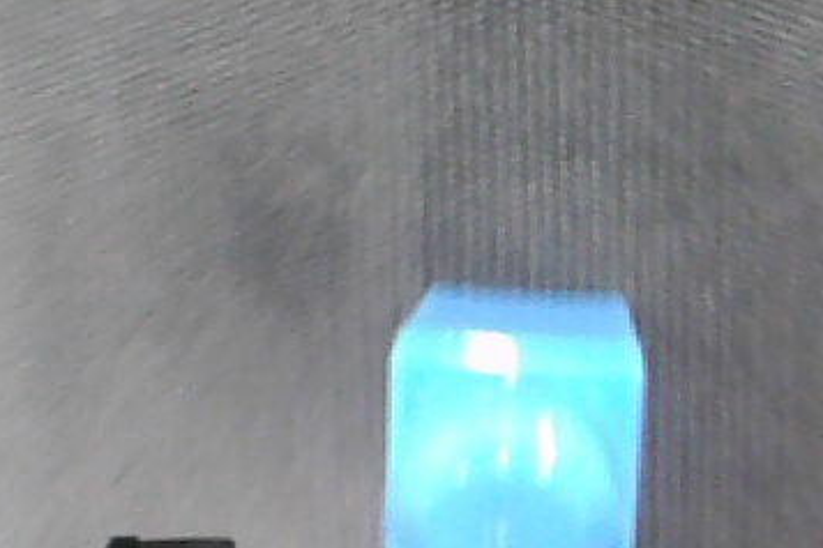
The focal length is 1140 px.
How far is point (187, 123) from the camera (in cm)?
16.0
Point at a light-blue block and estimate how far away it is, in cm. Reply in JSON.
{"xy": [517, 385], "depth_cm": 13.7}
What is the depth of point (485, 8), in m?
0.16
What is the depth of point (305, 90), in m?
0.16
